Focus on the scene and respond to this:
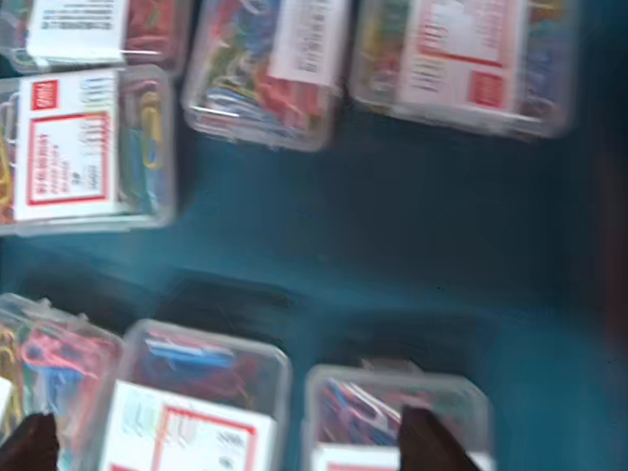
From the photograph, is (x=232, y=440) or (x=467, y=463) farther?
(x=232, y=440)

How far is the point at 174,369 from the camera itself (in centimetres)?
16.9

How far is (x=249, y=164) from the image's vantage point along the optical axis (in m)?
0.196

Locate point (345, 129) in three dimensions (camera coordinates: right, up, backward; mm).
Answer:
(10, 37, -197)

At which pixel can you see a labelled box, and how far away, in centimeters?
(183, 464), 16.6 centimeters

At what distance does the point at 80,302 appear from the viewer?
19.2 centimetres

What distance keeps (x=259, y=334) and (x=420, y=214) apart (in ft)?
0.220

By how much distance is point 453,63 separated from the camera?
6.91 inches

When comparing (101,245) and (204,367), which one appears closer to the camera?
(204,367)

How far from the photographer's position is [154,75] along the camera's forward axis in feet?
0.566

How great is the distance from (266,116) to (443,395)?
92mm

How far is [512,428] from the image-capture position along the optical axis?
19.2 cm

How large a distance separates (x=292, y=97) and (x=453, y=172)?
0.208ft

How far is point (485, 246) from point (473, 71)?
0.181 feet

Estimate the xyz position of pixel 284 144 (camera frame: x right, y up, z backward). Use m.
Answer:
(-0.011, 0.028, -0.173)

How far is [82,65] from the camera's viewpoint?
0.573 ft

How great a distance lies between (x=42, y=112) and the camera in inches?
6.64

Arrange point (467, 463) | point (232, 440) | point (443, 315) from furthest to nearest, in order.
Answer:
point (443, 315)
point (232, 440)
point (467, 463)
